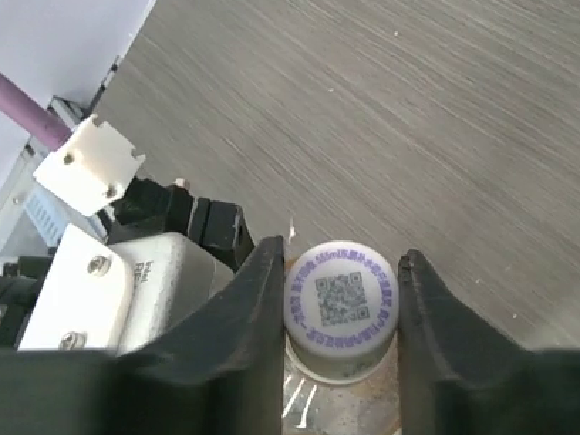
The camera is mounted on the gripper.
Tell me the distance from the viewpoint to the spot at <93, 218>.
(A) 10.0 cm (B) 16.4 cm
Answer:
B
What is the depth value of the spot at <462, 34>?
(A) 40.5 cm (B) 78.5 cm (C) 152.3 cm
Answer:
A
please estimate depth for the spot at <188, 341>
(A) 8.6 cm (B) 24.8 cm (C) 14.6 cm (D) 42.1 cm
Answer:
A
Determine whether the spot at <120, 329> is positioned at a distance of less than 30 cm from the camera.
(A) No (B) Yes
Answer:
B
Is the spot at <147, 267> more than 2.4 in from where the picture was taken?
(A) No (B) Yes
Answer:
B
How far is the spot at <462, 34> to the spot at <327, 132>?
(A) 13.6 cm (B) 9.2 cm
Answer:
A
